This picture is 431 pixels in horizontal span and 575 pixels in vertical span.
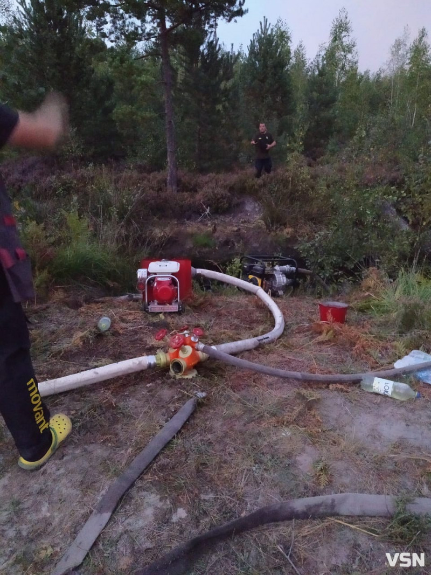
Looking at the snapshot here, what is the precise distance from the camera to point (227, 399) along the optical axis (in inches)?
93.5

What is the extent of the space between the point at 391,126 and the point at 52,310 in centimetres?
1444

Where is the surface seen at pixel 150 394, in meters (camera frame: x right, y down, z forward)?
(-0.37, 0.61, 2.42)

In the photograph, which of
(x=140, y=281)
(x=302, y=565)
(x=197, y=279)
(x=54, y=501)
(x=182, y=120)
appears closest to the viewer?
(x=302, y=565)

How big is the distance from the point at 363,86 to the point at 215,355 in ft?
88.5

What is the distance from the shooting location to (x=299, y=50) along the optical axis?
1207 inches

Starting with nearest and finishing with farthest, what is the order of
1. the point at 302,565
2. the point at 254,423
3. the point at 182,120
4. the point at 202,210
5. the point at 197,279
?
the point at 302,565, the point at 254,423, the point at 197,279, the point at 202,210, the point at 182,120

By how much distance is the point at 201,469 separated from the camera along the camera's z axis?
185cm

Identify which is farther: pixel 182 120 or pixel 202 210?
pixel 182 120

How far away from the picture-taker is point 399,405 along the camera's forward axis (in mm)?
2328

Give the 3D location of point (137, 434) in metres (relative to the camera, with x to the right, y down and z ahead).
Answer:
(-0.38, 0.71, 2.06)

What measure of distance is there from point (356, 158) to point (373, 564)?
11424 mm

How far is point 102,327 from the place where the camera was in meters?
3.19

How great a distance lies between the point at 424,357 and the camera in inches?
108

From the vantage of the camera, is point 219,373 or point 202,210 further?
point 202,210

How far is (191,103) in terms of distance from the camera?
12008mm

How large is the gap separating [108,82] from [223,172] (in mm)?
3840

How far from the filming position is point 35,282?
3891 mm

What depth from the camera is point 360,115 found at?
1962cm

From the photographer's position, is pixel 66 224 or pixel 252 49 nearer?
pixel 66 224

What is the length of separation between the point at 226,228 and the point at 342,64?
73.9 ft

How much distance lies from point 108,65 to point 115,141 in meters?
2.22

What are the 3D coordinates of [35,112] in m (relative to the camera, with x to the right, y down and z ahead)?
(-0.67, -0.65, 1.58)
